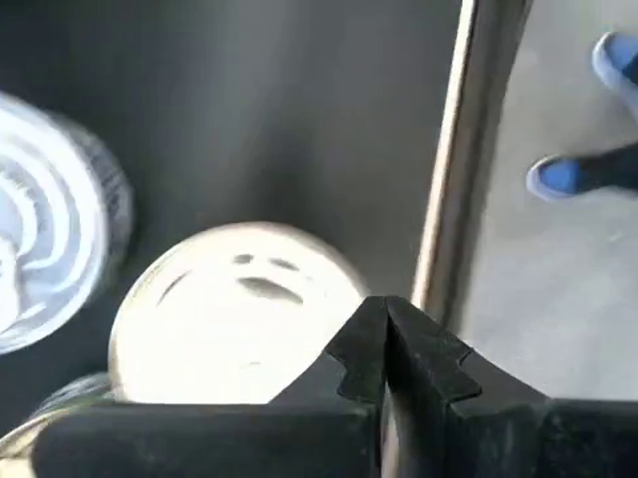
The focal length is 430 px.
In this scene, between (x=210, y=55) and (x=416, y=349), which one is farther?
(x=210, y=55)

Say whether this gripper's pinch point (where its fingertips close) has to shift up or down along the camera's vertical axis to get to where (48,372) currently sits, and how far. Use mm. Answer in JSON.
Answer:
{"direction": "down", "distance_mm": 38}

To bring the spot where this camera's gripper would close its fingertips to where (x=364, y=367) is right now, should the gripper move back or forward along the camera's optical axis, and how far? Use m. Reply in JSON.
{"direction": "back", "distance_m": 0.041}

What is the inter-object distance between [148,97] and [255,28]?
5.2cm

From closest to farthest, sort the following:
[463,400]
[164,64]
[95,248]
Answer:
[463,400] → [95,248] → [164,64]

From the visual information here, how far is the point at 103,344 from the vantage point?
19.4 centimetres

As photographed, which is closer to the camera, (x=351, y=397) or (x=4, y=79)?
(x=351, y=397)

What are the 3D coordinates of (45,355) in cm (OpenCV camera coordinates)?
(-11.8, 5.0, 19.2)

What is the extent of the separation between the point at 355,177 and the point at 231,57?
0.071 m

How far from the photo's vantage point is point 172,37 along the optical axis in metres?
0.176

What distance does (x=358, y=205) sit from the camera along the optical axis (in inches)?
7.67

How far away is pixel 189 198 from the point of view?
0.187m

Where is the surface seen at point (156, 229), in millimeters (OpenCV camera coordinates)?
(-69, -4, 188)

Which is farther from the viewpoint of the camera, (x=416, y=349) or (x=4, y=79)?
(x=4, y=79)

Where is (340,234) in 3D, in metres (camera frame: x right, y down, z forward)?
(0.010, -0.002, 0.196)

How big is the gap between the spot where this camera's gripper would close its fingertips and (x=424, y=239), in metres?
0.100

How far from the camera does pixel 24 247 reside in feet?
0.499

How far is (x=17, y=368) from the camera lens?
192 mm

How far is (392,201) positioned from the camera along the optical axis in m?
0.196

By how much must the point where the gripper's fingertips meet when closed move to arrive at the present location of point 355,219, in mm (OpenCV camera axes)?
(-1, -29, 87)

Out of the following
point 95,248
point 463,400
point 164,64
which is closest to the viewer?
point 463,400

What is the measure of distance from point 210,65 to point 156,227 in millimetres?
71

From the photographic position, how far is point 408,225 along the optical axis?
0.199 metres

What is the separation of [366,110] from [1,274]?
150 mm

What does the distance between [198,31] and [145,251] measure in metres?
0.093

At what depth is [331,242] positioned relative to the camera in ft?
0.646

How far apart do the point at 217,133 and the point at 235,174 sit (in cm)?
1.8
